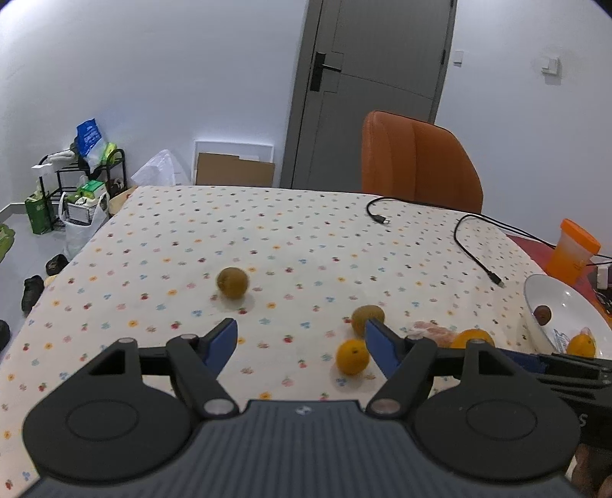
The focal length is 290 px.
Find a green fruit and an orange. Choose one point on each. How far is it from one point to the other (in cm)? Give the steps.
Green fruit: pixel (232, 280), depth ≈ 22.9 cm
Orange: pixel (351, 355), depth ≈ 18.4 cm
Offset across the image ≈ 10.3 cm
Depth offset = 22.9 − 18.4 = 4.5 cm
Distance = √(offset across the image² + depth offset²) = √(10.3² + 4.5²) = 11.2 cm
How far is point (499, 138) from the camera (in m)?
0.996
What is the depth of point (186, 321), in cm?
20.7
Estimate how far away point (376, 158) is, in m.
0.527
